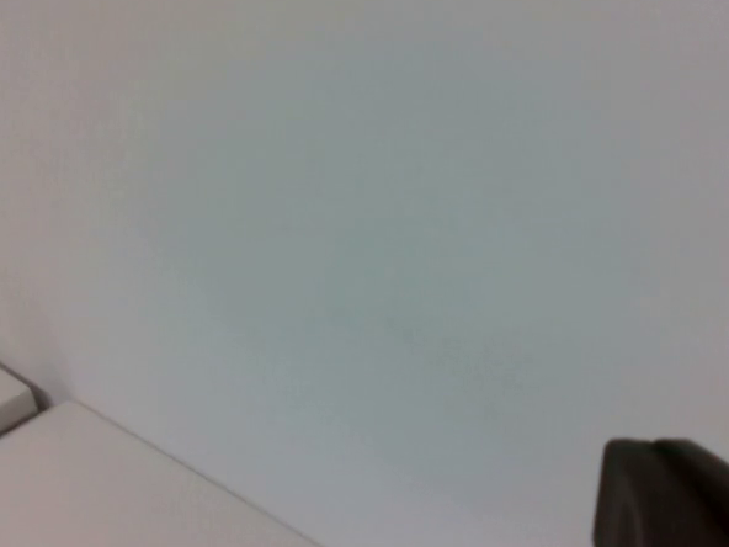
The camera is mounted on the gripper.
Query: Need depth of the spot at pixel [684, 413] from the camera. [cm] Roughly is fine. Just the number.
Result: 40
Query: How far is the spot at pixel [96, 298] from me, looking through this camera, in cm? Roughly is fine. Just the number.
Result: 72
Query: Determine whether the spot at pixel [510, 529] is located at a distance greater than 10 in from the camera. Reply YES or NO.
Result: YES.
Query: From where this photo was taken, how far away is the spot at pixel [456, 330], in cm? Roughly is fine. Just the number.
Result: 47
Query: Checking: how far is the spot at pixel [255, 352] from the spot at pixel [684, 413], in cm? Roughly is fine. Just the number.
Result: 33
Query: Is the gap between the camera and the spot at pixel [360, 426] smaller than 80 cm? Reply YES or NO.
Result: YES.
